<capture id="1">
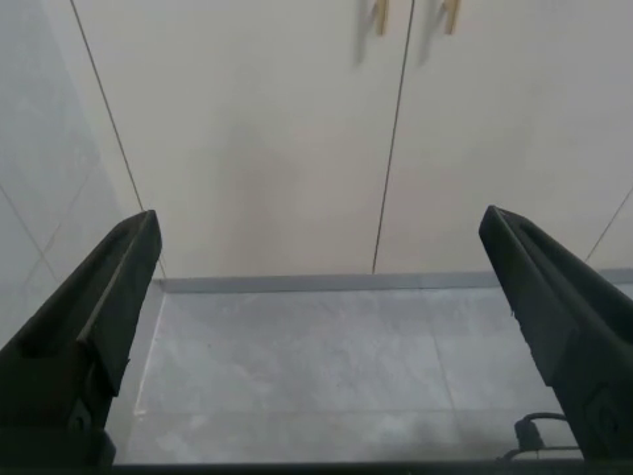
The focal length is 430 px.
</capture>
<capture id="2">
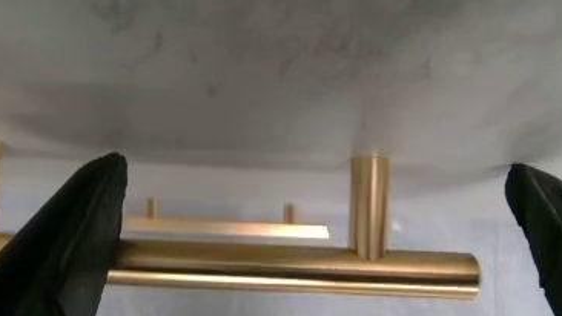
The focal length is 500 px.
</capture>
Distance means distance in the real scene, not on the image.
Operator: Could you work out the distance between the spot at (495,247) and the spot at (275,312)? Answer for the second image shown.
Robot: Estimated: 0.254 meters.
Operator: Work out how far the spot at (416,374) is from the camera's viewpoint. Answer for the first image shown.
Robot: Roughly 0.809 meters from the viewpoint.
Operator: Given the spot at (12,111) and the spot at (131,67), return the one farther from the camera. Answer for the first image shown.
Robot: The spot at (131,67) is the farther one.
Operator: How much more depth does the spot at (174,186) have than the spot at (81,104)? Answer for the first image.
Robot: 0.106 meters behind.
